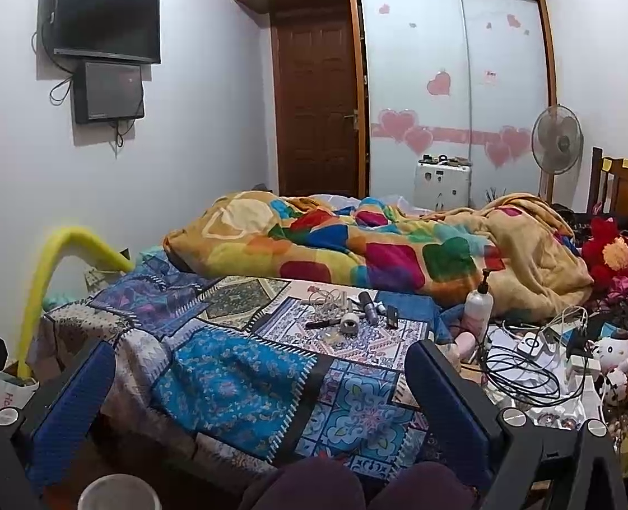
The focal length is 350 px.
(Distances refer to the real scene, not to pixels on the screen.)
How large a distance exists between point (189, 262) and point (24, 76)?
1.03 meters

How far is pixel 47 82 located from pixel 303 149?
2451mm

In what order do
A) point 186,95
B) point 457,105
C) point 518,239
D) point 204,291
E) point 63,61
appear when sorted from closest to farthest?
1. point 204,291
2. point 518,239
3. point 63,61
4. point 186,95
5. point 457,105

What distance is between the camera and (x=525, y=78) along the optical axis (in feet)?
6.46

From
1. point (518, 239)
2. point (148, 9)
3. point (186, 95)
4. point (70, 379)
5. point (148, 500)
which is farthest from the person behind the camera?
point (186, 95)

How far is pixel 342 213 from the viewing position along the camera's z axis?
1.47 m

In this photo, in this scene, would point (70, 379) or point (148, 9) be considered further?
point (148, 9)

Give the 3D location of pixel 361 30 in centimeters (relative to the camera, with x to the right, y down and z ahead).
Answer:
(41.0, -162.3, 213.9)

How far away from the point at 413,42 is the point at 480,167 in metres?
1.02

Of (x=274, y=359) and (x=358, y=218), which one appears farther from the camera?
(x=358, y=218)

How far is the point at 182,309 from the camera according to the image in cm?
73.8

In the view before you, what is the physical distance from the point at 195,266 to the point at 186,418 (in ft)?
1.88

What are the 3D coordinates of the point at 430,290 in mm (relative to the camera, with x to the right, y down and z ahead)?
(293, 87, 830)

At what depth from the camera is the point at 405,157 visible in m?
2.41

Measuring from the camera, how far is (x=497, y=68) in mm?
2011

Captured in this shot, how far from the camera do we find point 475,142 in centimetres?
224.4

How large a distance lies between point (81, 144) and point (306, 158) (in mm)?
2255

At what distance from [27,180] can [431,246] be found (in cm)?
144.5

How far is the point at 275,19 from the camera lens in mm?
2777

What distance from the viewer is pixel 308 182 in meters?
3.29

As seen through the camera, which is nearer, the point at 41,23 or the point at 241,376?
the point at 241,376

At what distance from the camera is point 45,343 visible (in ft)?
2.04

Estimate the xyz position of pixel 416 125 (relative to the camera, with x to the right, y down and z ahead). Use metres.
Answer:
(0.769, -0.921, 2.313)
